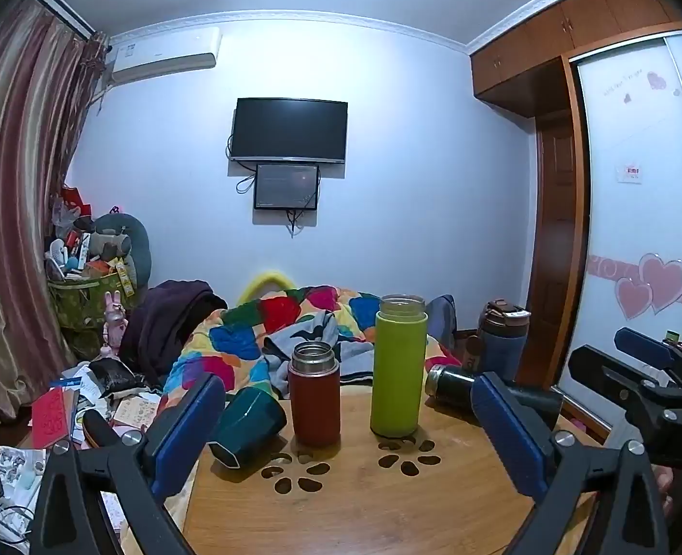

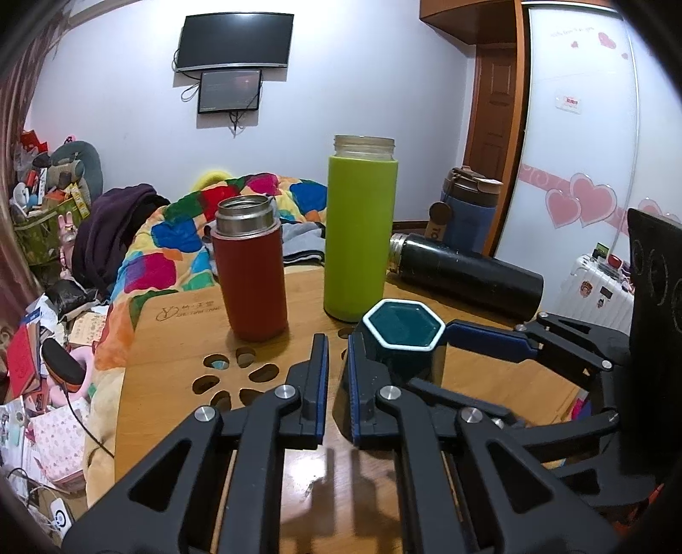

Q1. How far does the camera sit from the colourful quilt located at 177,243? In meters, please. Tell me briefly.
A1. Approximately 0.650 metres.

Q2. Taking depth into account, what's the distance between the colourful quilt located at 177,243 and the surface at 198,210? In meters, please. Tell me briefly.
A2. Somewhere around 0.129 metres.

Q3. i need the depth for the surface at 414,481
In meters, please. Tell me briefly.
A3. Depth: 0.045 metres.

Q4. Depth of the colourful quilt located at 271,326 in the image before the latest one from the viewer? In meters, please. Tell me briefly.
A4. It's 0.927 metres away.

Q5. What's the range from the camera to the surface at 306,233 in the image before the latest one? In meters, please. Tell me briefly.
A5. I'd say 1.969 metres.

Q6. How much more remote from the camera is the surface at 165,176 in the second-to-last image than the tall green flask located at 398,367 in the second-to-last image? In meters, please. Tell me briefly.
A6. by 1.362 metres

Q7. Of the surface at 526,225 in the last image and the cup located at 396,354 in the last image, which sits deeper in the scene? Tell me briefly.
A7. Probably the surface at 526,225 in the last image.

